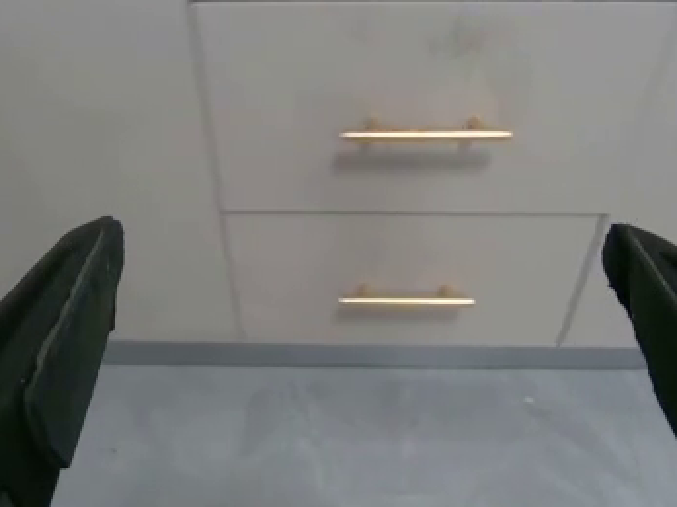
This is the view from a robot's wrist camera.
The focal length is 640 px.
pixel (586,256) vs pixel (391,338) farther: pixel (391,338)
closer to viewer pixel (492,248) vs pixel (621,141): pixel (621,141)
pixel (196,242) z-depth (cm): 74
